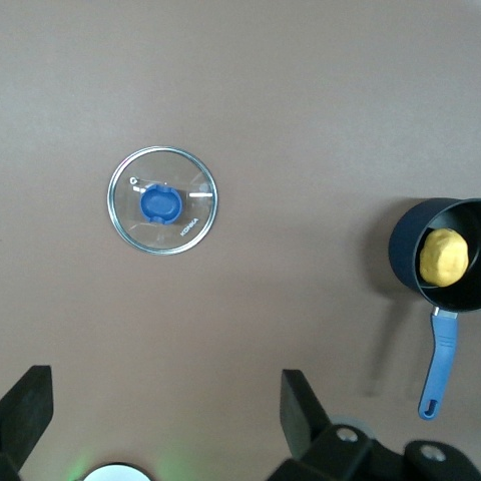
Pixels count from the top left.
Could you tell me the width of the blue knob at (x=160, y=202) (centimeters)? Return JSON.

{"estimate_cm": 5.9}

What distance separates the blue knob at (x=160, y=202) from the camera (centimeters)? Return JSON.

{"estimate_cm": 55.9}

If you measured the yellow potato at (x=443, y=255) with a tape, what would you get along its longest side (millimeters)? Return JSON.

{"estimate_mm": 87}

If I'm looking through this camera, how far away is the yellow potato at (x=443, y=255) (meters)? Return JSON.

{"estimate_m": 0.565}

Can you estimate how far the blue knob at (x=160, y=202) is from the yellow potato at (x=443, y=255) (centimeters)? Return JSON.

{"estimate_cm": 42.0}

